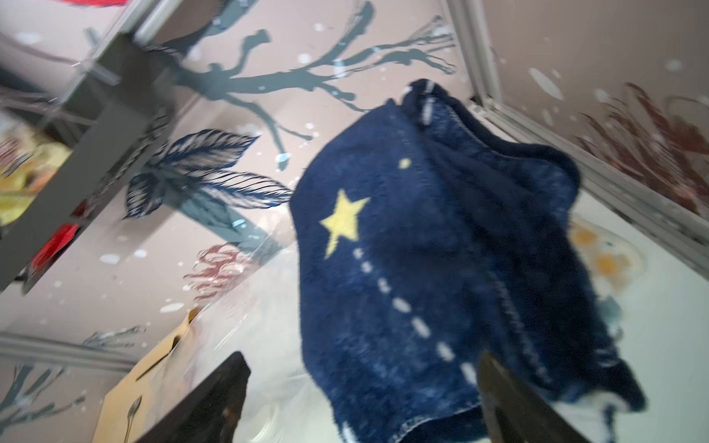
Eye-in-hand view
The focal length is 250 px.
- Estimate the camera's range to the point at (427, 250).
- Along the camera's viewing axis, the point at (427, 250) is 0.193 meters out.
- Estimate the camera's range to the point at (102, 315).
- Along the camera's viewing axis, the point at (102, 315) is 0.682 meters out.
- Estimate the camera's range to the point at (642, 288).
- Along the camera's viewing axis, the point at (642, 288) is 0.242 meters out.
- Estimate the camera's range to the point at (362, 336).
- Along the camera's viewing axis, the point at (362, 336) is 0.195 meters out.
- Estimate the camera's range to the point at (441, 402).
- Along the camera's viewing axis, the point at (441, 402) is 0.169 meters out.
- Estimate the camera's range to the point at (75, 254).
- Along the camera's viewing axis, the point at (75, 254) is 0.565 meters out.
